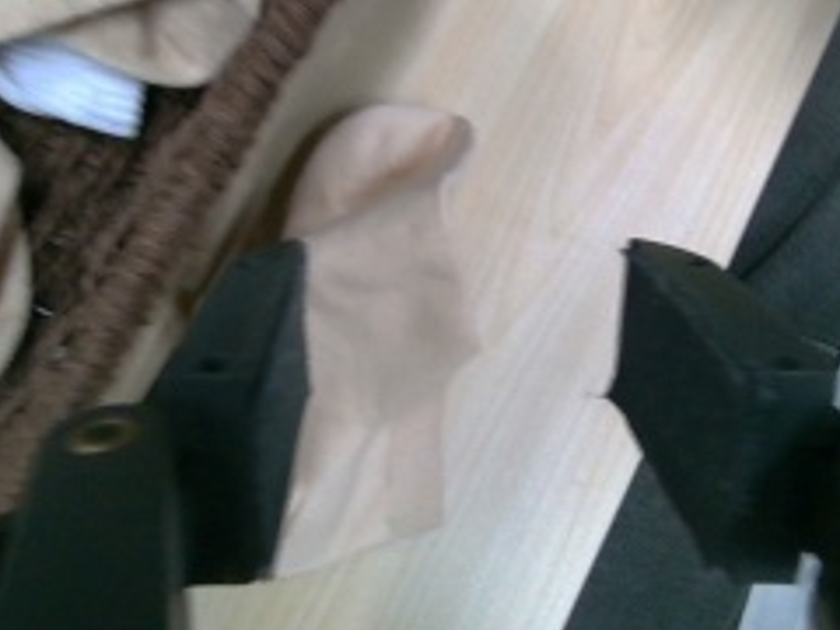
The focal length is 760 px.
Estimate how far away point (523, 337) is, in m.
0.263
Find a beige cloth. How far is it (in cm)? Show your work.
Pixel: (390, 330)
Opposite edges: (370, 544), (388, 107)
Size in pixels = √((388 - 370)² + (544 - 107)²) = 437 px
Real size ≈ 14.2 cm
Distance from the camera = focal length × real size / size in pixels = 760 × 14.2 / 437 = 24.7 cm
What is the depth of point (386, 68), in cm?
25.3
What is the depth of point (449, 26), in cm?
26.0
